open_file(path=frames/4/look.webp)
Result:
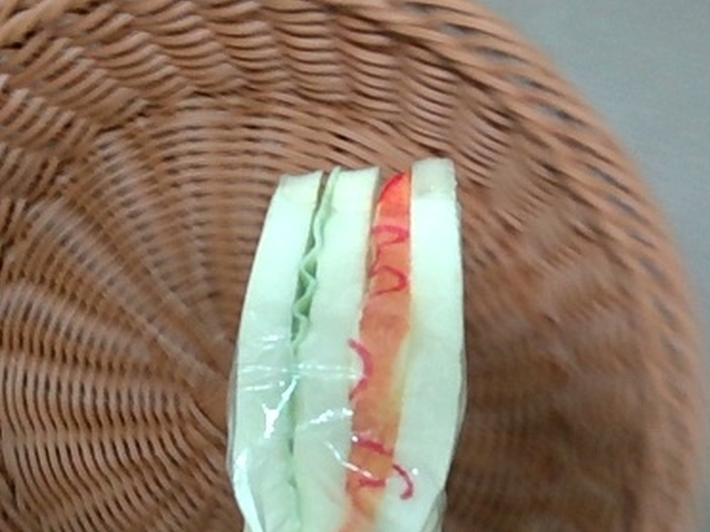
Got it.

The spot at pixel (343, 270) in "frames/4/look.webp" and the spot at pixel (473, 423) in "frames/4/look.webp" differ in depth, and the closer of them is the spot at pixel (343, 270) in "frames/4/look.webp".
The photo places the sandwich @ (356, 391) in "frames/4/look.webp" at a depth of 15.5 cm.
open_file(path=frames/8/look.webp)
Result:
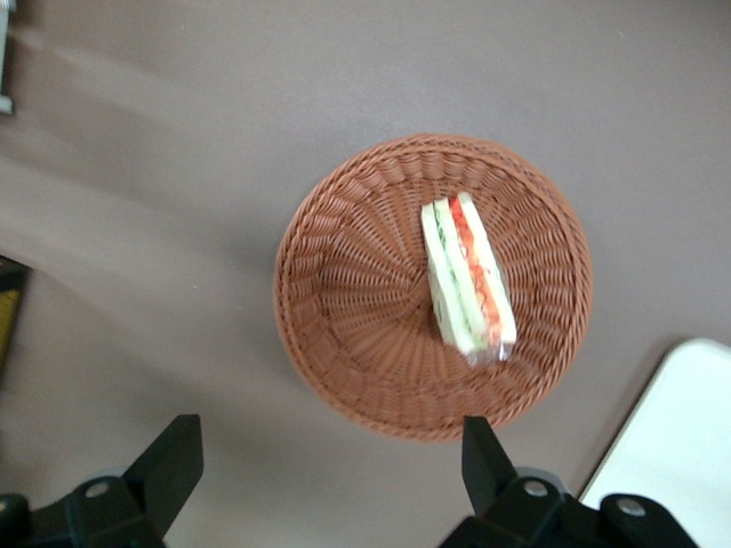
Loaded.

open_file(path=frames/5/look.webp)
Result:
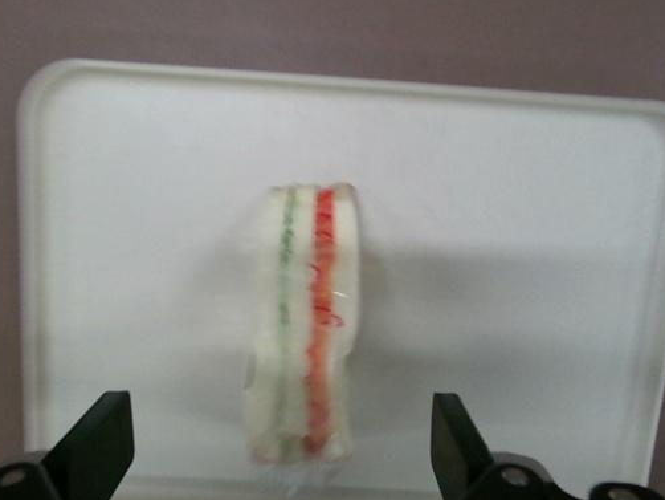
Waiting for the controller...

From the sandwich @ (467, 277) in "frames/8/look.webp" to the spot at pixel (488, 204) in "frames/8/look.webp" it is 10.4 cm.
